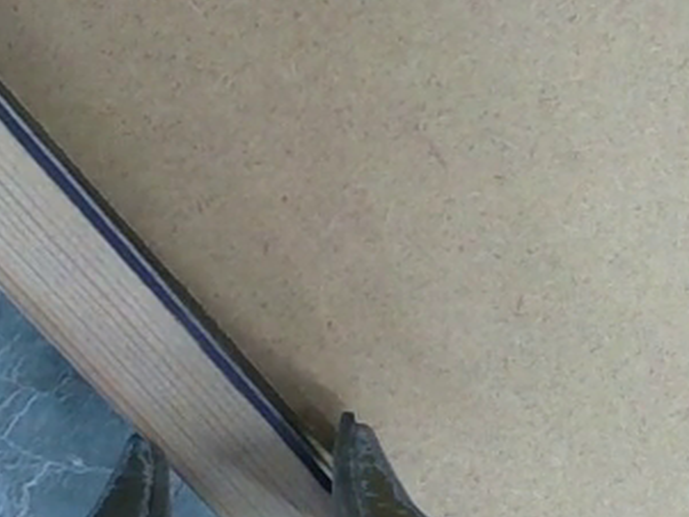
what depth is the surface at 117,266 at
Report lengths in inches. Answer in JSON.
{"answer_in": 5.0}
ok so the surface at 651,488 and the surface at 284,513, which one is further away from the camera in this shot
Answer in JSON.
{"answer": "surface at 651,488"}
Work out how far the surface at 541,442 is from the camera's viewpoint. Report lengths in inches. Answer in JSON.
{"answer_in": 6.4}
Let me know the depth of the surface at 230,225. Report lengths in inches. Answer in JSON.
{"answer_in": 5.7}
